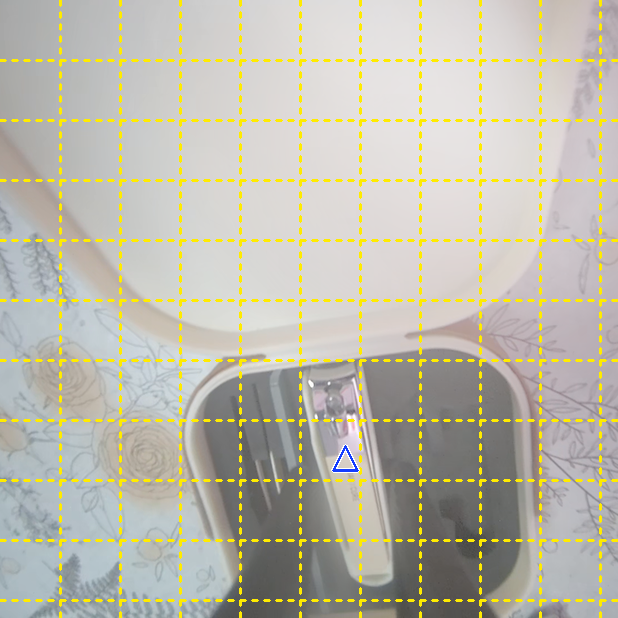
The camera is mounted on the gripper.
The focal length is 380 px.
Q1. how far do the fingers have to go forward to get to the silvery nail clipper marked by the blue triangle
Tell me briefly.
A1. Roughly 2.1 centimeters ahead of the tips.

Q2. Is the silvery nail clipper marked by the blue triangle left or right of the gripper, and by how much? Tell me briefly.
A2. Roughly 0.2 centimeters to the left.

